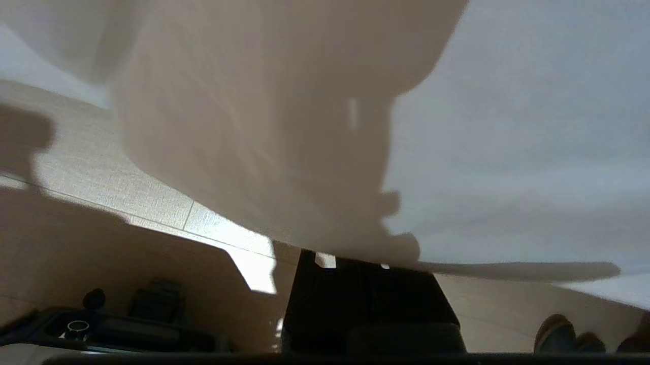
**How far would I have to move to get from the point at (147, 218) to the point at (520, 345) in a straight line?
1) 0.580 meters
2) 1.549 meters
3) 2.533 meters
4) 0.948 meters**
4) 0.948 meters

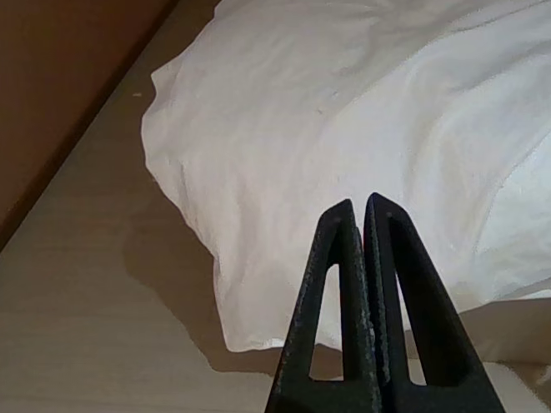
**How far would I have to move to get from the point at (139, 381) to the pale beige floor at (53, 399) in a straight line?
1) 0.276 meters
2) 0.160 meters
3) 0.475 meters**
2) 0.160 meters

